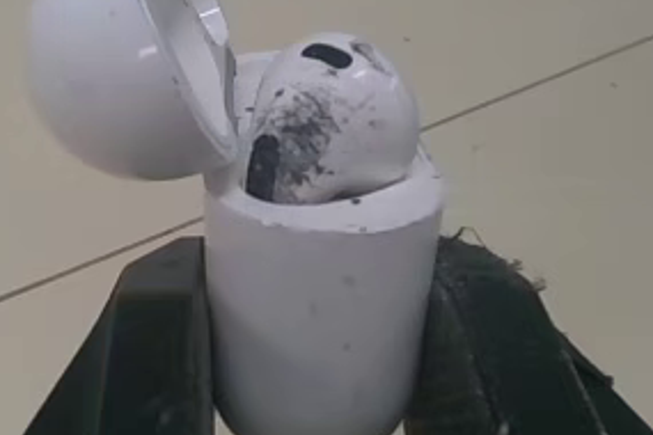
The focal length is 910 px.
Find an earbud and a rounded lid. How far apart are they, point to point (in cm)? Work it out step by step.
Earbud: pixel (333, 127), depth ≈ 7.1 cm
Rounded lid: pixel (129, 69), depth ≈ 6.6 cm
Gap across the image ≈ 1.6 cm
Depth gap = 7.1 - 6.6 = 0.5 cm
Straight-line distance = sqrt(gap across the image^2 + depth gap^2) = sqrt(1.6^2 + 0.5^2) = 1.7 cm
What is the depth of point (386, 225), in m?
0.070
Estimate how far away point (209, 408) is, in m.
0.070
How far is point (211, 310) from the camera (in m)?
0.079
